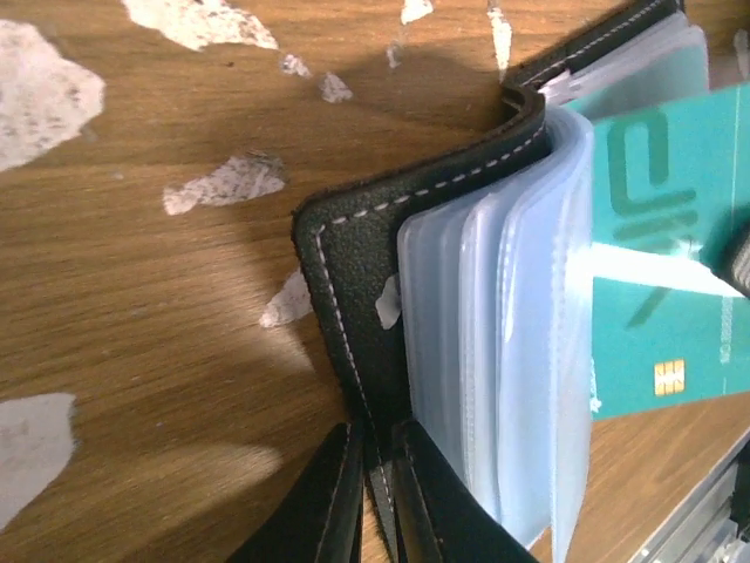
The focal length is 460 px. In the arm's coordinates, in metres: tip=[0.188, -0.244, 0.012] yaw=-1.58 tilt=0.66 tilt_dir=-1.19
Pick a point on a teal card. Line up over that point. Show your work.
Teal card: pixel (670, 161)
Spot straight below the gripper: (376, 451)
Offset right in the picture ≈ 0.068 m
Offset up in the picture ≈ 0.059 m
Picture right, in the arm's axes = (cos(yaw), sin(yaw)) = (cos(-1.58), sin(-1.58)) = (-0.009, -1.000)
Picture up, in the arm's axes = (-sin(yaw), cos(yaw)) = (1.000, -0.009)
Move = offset right * picture right + offset up * picture up = 0.068 * (-0.009, -1.000) + 0.059 * (1.000, -0.009) = (0.058, -0.069) m
New position = tip + move = (0.188, -0.244) + (0.058, -0.069) = (0.246, -0.313) m
Length of the move = sqrt(0.058^2 + (-0.069)^2) = 0.090 m
Lined up to begin with (within 0.02 m)? 0.090 >= 0.02, so no
